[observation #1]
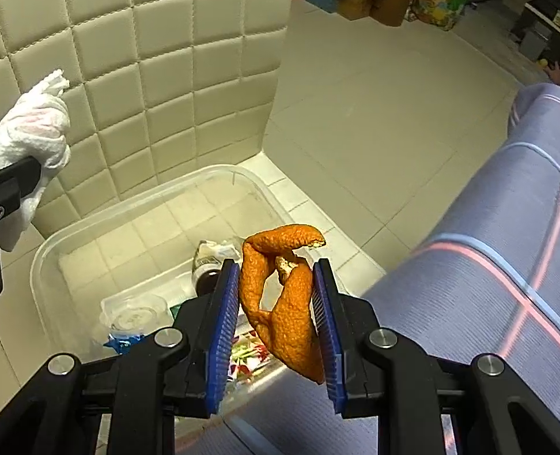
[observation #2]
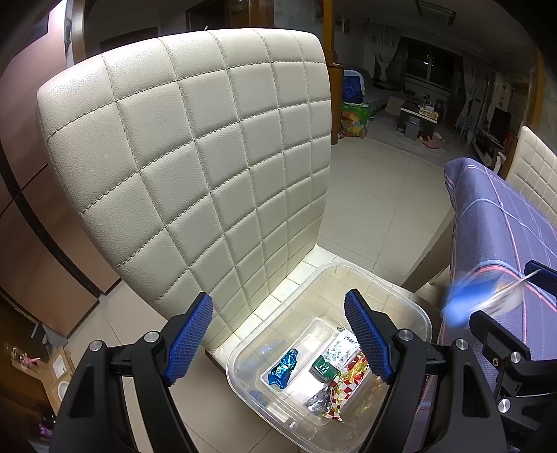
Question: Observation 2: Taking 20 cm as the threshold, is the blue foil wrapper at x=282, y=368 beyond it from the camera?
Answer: yes

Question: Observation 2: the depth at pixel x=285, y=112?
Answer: 25.5 cm

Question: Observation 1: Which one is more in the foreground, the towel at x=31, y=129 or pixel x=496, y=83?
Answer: the towel at x=31, y=129

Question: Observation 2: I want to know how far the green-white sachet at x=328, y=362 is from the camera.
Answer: 33.3 cm

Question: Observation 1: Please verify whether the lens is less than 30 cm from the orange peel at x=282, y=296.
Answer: yes

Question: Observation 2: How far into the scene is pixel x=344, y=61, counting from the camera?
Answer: 311.6 cm

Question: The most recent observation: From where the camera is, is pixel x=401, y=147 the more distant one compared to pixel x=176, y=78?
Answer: yes

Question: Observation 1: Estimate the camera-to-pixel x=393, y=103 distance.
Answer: 148.0 cm

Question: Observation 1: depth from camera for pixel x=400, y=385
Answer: 6.4 cm

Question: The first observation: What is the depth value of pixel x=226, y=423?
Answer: 17.4 cm

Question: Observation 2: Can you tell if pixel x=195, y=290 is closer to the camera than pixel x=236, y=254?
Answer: yes

